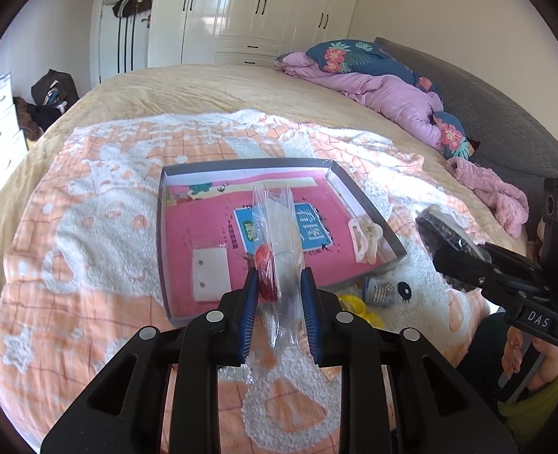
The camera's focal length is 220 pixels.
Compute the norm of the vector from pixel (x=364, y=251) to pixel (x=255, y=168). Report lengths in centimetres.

21.3 cm

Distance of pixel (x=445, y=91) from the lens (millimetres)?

989 mm

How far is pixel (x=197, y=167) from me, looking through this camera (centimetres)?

31.2 cm

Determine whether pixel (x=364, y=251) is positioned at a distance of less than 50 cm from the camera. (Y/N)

Y

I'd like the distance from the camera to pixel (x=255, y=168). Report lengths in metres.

0.354 m

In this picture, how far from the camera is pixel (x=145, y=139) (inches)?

15.5 in

